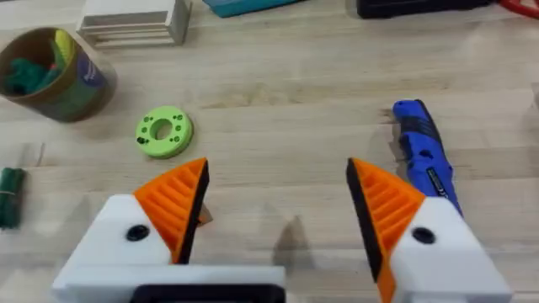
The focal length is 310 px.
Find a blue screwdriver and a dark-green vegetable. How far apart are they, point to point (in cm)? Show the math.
Blue screwdriver: at (421, 151), depth ≈ 41.1 cm
Dark-green vegetable: at (10, 198), depth ≈ 48.6 cm
Offset in the image plane ≈ 61.8 cm
Depth offset = 48.6 − 41.1 = 7.5 cm
Distance = √(offset in the image plane² + depth offset²) = √(61.8² + 7.5²) = 62.3 cm
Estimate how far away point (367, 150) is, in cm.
45.6
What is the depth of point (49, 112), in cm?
49.5
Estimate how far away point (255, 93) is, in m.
0.52
